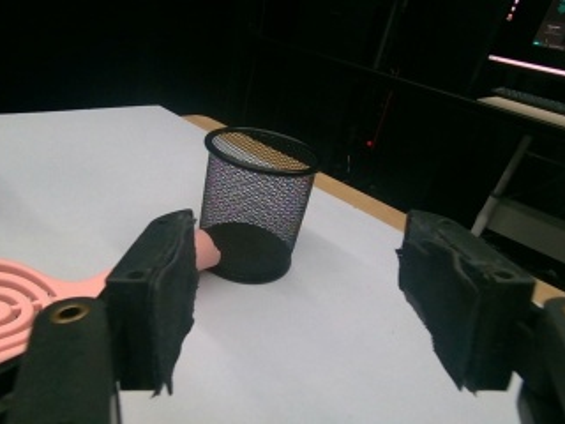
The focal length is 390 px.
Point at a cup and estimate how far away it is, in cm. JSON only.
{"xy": [276, 191], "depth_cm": 26.5}
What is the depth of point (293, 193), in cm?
27.2
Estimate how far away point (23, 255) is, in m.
0.277
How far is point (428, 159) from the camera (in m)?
1.729
